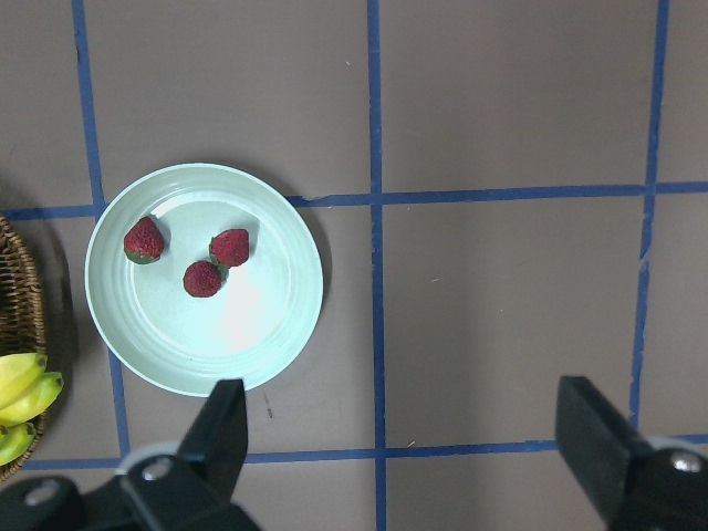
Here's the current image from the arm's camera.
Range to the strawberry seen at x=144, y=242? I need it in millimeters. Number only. 423
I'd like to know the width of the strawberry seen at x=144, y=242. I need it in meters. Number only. 0.031
